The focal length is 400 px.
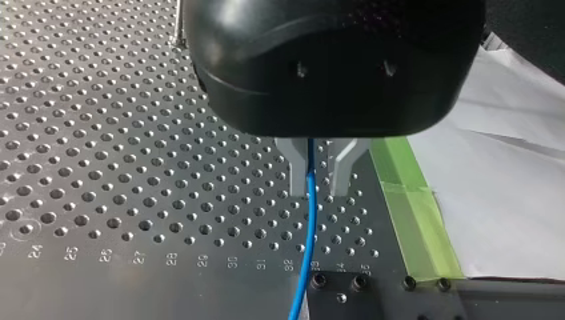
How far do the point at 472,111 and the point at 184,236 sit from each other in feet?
1.355

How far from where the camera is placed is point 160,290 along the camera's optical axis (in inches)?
9.90

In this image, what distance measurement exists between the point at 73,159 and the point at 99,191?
0.036 meters

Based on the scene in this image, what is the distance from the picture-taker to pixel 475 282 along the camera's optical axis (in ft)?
1.073

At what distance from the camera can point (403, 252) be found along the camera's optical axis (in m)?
0.324

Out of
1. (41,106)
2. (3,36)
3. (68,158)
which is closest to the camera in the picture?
(68,158)

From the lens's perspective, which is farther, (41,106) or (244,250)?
(41,106)

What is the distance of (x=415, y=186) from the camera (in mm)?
383

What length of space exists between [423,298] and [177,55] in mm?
327

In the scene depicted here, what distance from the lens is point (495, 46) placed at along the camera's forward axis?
2.423ft

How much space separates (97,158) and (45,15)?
0.667ft

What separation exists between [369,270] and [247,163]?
0.436 ft

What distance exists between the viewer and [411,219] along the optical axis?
0.352 meters

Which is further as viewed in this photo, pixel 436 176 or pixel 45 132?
pixel 436 176

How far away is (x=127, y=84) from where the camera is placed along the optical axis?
0.371m

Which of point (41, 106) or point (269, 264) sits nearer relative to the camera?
point (269, 264)

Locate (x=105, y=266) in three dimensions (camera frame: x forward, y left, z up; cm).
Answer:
(25.2, 11.2, -5.8)

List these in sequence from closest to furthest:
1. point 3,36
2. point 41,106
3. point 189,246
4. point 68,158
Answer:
point 189,246, point 68,158, point 41,106, point 3,36

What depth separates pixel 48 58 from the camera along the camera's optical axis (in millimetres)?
369

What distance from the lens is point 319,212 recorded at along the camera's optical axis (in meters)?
0.329

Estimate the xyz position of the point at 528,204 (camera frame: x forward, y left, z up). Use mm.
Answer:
(416, -247, -33)

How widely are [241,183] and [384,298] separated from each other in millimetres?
139

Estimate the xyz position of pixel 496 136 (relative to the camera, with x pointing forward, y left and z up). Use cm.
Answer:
(49.4, -25.4, 4.4)
